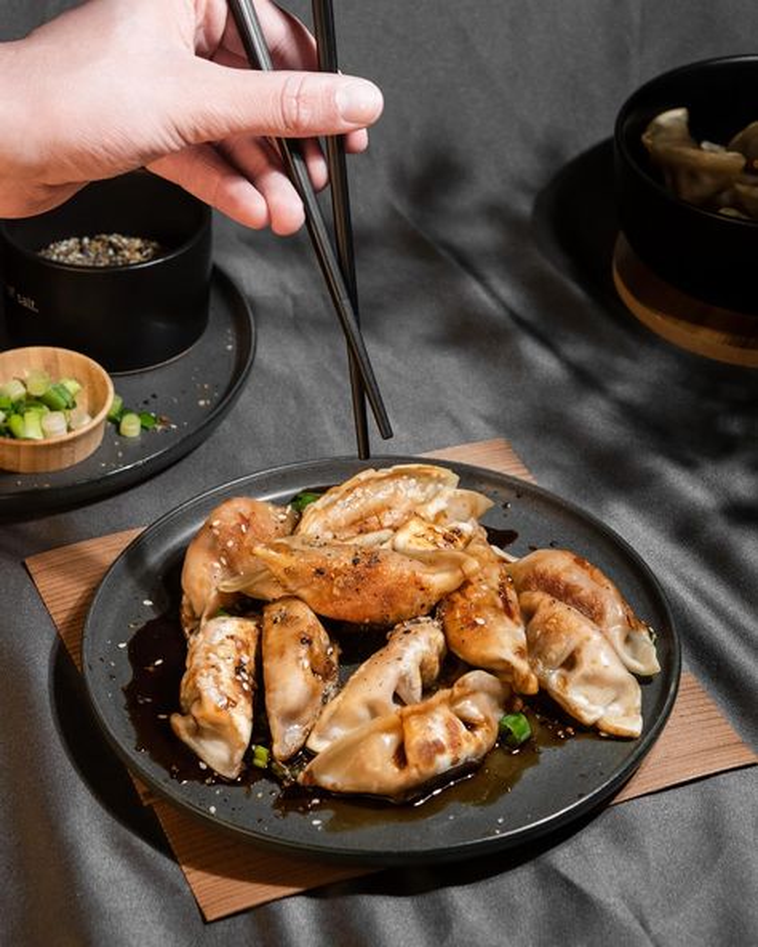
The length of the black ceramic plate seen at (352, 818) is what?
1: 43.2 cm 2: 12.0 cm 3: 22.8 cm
3
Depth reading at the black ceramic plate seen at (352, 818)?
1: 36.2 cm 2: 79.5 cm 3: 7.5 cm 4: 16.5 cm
2
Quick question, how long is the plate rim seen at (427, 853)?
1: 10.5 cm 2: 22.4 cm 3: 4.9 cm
2
